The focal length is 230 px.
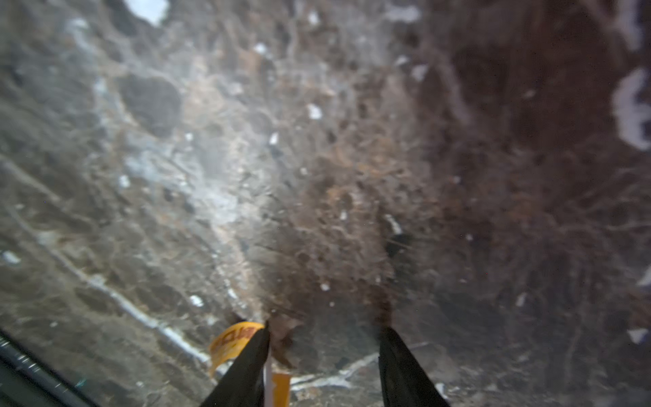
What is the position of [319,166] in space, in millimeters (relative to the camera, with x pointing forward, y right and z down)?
(68, -1, -12)

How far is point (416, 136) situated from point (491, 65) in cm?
2.2

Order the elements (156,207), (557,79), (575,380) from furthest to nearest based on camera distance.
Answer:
(575,380), (156,207), (557,79)

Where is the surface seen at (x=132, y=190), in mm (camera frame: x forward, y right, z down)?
(75, -62, -6)

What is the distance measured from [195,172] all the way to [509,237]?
10.2cm

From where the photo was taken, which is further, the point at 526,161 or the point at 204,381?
the point at 204,381

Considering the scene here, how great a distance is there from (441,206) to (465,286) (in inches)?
1.28

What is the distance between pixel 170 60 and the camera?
0.195 feet

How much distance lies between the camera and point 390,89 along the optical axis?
5.9cm

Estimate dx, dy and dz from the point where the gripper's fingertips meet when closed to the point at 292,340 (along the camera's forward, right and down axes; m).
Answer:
(0.004, -0.014, 0.002)

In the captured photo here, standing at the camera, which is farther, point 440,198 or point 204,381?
point 204,381

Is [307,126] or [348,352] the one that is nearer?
[307,126]

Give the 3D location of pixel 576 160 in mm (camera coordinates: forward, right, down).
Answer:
(63, 71, -13)

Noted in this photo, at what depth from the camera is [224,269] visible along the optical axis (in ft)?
0.28

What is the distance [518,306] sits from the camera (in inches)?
3.33

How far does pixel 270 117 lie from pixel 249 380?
72mm

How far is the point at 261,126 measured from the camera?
65 millimetres

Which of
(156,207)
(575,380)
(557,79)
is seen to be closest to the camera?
(557,79)

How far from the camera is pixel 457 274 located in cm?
8.1

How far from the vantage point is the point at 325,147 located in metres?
0.07

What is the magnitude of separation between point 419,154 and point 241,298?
81 millimetres

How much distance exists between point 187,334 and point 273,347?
0.127 ft

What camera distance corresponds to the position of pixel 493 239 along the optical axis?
75 mm

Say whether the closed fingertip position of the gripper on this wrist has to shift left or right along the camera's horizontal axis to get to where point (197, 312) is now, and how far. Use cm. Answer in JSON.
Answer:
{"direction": "left", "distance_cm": 5.3}

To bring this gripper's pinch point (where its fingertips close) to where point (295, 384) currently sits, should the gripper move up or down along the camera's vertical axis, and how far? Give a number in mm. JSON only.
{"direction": "down", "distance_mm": 29}

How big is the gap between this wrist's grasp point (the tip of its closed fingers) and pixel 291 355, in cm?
2.0

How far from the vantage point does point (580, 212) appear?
0.07 metres
